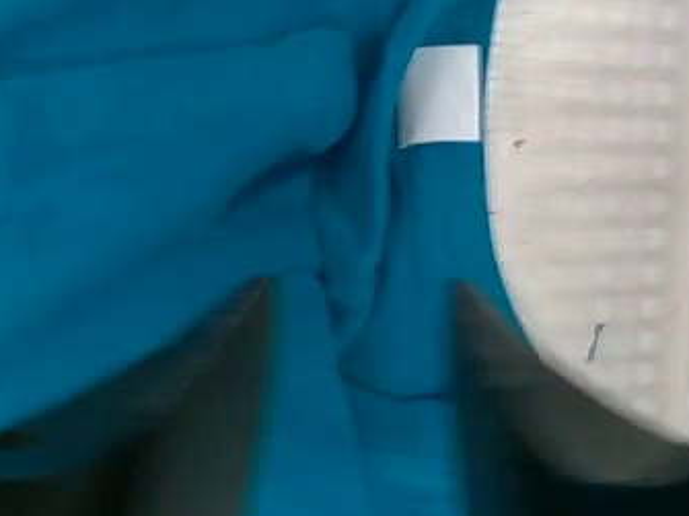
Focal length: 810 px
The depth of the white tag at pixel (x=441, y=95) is 210 mm.
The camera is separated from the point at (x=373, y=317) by 227 mm.
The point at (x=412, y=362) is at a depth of 233 mm.
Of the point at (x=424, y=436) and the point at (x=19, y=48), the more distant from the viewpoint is the point at (x=424, y=436).
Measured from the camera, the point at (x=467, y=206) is 218 mm away.
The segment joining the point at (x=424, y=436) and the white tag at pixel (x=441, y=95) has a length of 100 mm.
